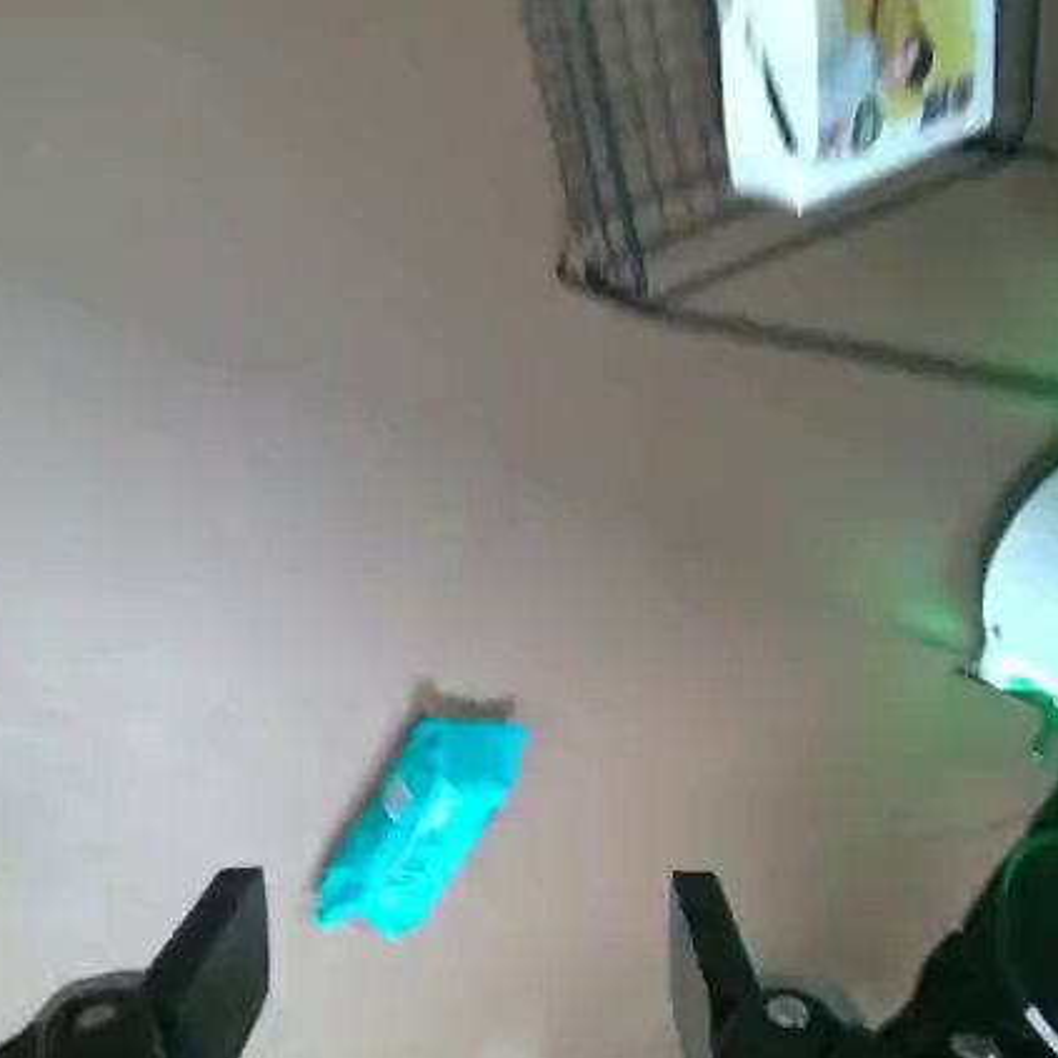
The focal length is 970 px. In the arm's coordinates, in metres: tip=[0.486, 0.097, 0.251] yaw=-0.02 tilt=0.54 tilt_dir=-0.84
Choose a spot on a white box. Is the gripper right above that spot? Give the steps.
White box: at (859, 58)
Going straight down, the gripper lands at: (248, 417)
Error right in the picture ~ 0.208 m
Error up in the picture ~ 0.114 m
Picture right, in the arm's axes = (cos(yaw), sin(yaw)) = (cos(-0.02), sin(-0.02)) = (1.000, -0.020)
Picture up, in the arm's axes = (-sin(yaw), cos(yaw)) = (0.020, 1.000)
Move = error right * picture right + error up * picture up = 0.208 * (1.000, -0.020) + 0.114 * (0.020, 1.000) = (0.210, 0.110) m
Target = tip + move = (0.486, 0.097) + (0.210, 0.110) = (0.696, 0.207) m
Length of the move = sqrt(0.210**2 + 0.110**2) = 0.237 m
Lined up (within 0.02 m)? 0.237 >= 0.02, so no
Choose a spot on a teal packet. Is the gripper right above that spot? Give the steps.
Teal packet: at (403, 851)
Going straight down, the gripper lands at: (248, 417)
Error right in the picture ~ 0.035 m
Error up in the picture ~ -0.202 m
Picture right, in the arm's axes = (cos(yaw), sin(yaw)) = (cos(-0.02), sin(-0.02)) = (1.000, -0.020)
Picture up, in the arm's axes = (-sin(yaw), cos(yaw)) = (0.020, 1.000)
Move = error right * picture right + error up * picture up = 0.035 * (1.000, -0.020) + (-0.202) * (0.020, 1.000) = (0.031, -0.203) m
Target = tip + move = (0.486, 0.097) + (0.031, -0.203) = (0.517, -0.106) m
Length of the move = sqrt(0.031**2 + (-0.203)**2) = 0.205 m
Lined up (within 0.02 m)? 0.205 >= 0.02, so no
